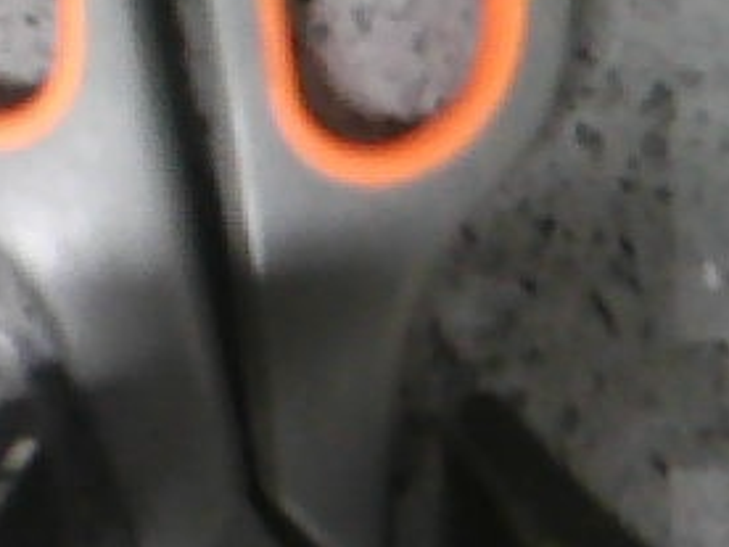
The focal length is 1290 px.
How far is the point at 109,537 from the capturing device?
0.425 ft

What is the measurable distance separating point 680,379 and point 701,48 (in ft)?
0.109

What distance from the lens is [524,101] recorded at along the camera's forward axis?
0.381ft

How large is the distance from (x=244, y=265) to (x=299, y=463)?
1.9cm

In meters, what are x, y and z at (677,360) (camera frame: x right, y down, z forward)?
(0.031, 0.008, 0.135)

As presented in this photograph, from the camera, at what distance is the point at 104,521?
0.129 meters

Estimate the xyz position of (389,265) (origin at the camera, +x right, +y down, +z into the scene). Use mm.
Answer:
(2, -1, 118)

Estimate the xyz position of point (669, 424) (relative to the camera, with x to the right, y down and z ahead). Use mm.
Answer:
(30, 15, 136)

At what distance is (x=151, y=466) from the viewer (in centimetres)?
12.0

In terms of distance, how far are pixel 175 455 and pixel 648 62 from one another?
2.35 inches

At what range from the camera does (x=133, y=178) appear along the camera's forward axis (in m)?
0.114

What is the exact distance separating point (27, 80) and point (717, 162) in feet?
0.224

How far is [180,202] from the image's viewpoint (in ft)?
0.380

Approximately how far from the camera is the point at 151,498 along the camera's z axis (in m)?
0.121

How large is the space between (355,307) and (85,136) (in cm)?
2.9

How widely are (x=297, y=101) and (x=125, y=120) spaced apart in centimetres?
1.5

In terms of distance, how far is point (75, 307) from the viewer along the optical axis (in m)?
0.116

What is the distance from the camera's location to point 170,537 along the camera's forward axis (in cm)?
12.2
